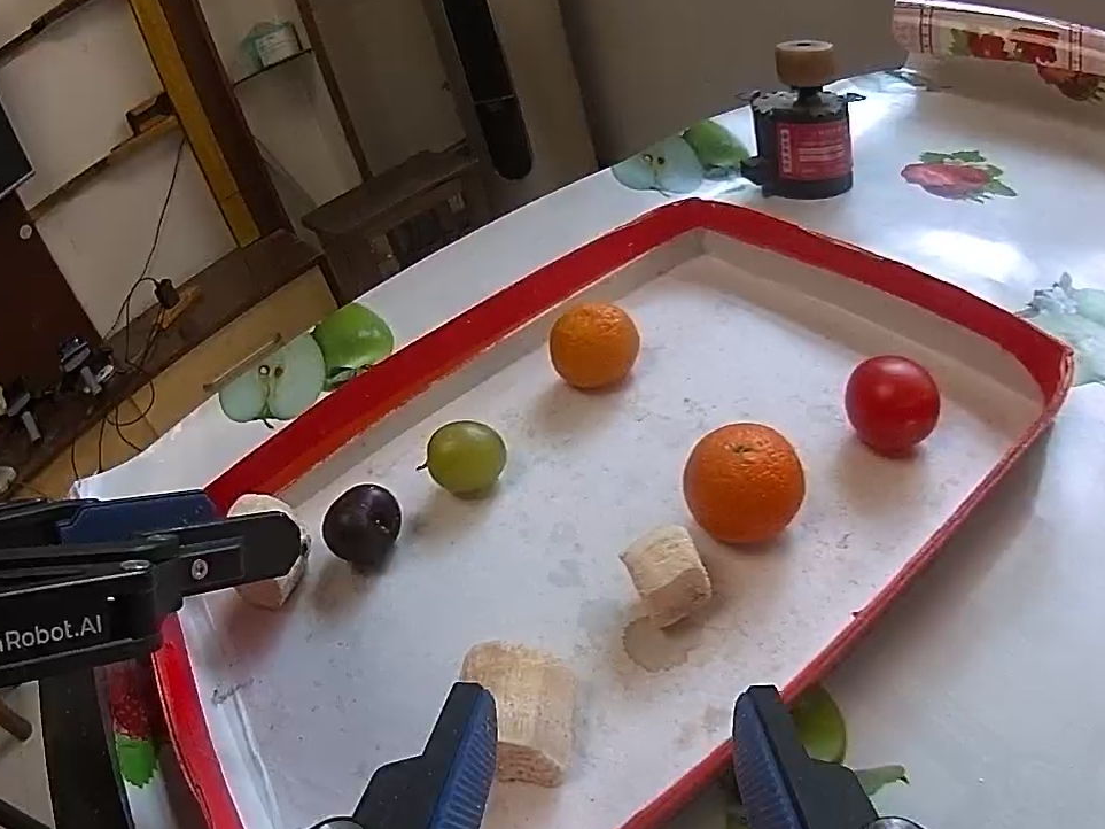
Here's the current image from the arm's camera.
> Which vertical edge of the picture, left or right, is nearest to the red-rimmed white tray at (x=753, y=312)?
right
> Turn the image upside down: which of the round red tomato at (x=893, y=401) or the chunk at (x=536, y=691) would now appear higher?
the chunk
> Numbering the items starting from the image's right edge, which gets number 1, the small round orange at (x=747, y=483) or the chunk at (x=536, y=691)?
the small round orange
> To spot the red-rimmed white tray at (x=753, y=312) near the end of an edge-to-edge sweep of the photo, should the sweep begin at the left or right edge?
left
